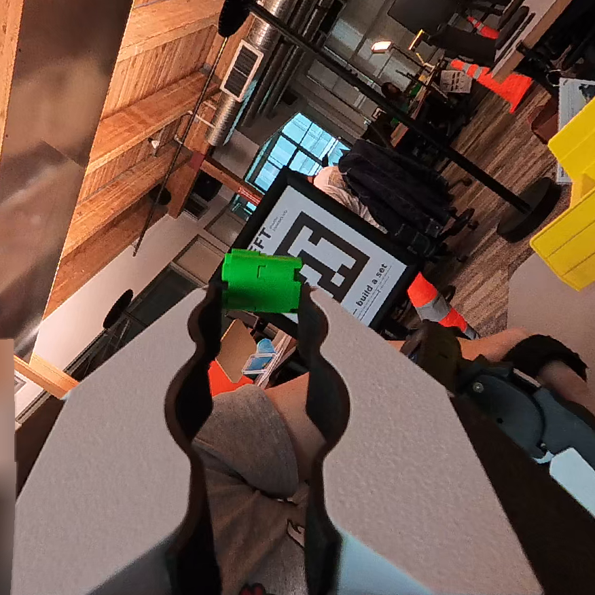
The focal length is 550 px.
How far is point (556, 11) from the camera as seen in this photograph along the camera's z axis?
1489 millimetres

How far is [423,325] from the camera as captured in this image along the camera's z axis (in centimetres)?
32.8

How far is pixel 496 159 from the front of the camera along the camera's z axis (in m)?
4.650

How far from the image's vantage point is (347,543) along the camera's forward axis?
0.225 ft

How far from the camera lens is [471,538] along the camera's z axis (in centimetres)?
7.0

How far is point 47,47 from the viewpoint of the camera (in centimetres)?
315.8

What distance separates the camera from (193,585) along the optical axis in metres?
0.073
